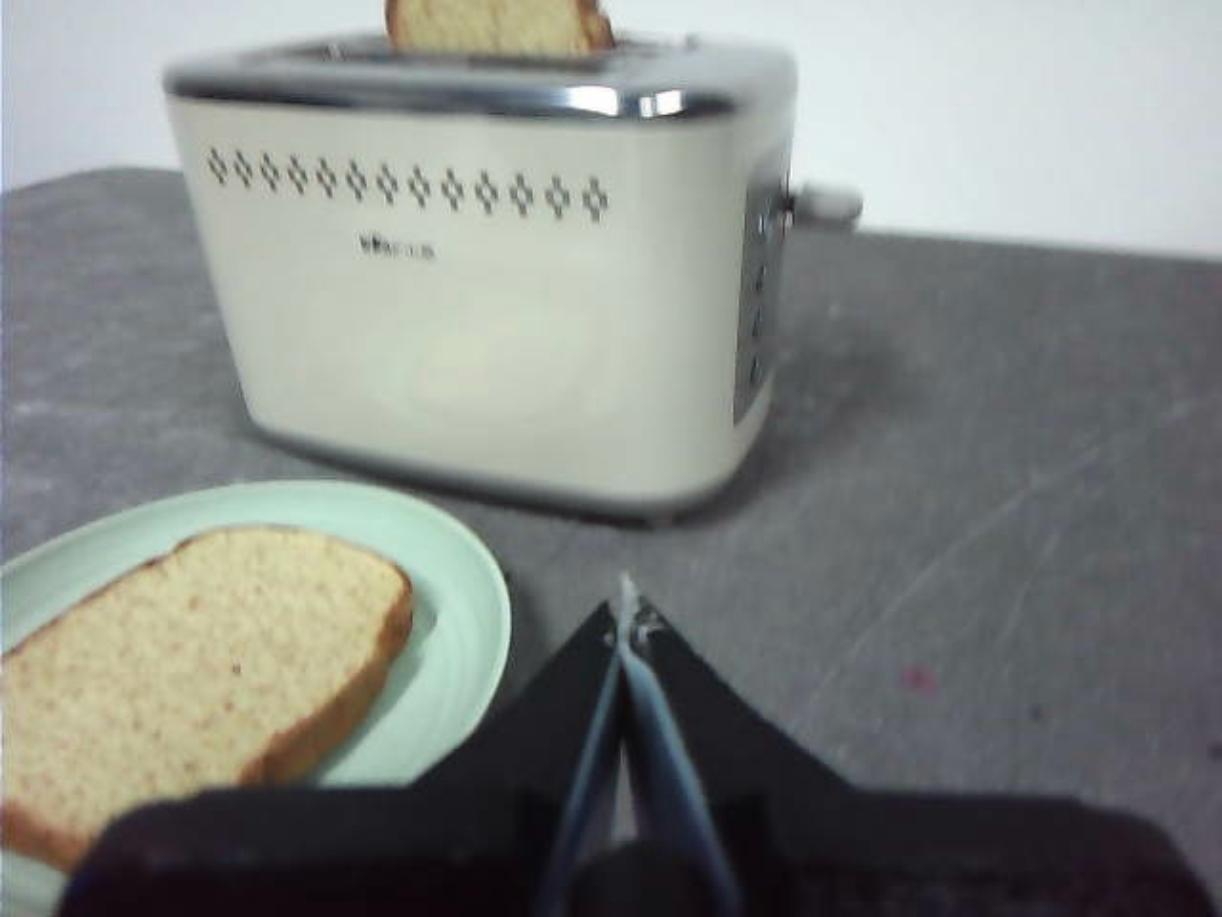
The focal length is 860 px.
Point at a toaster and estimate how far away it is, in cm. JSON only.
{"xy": [493, 272], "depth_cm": 31.8}
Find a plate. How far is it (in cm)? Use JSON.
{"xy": [443, 679], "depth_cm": 29.6}
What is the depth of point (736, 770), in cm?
8.3
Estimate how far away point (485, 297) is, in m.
0.325
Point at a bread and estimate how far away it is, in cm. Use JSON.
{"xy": [426, 29], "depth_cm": 38.2}
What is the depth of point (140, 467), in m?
0.421
